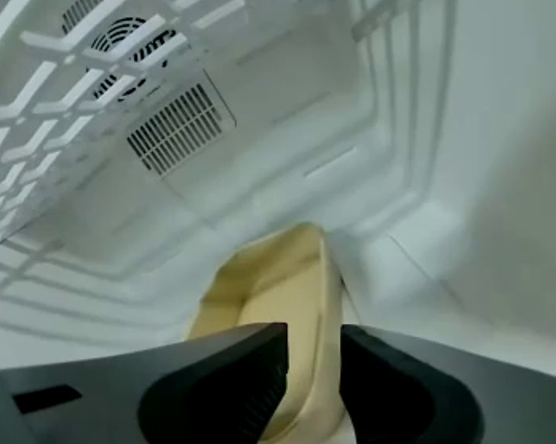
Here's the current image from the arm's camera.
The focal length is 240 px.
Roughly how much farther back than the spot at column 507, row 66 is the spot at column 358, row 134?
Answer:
15.5 cm
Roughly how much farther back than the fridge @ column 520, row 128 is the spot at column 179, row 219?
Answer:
17.9 cm
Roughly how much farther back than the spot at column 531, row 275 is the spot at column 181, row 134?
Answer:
11.8 cm
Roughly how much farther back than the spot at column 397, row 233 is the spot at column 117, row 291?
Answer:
5.3 cm
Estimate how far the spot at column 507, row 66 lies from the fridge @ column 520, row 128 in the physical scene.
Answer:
2.9 cm
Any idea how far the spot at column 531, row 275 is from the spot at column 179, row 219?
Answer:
29.7 cm
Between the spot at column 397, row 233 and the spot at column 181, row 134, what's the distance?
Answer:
22.7 cm
